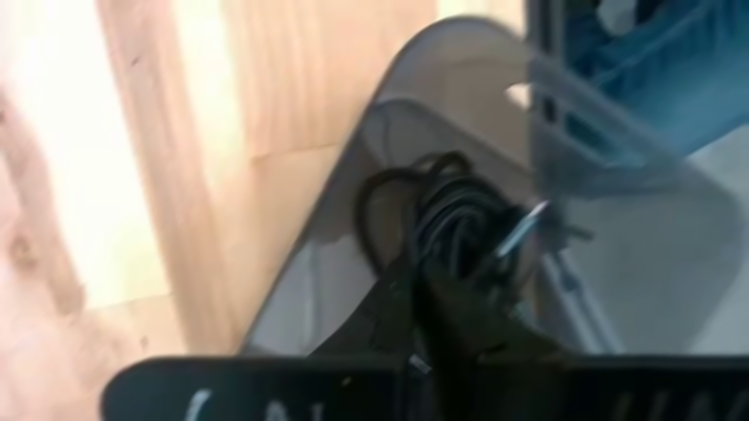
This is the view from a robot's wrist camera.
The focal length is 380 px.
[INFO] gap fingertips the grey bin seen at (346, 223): 8.7 cm
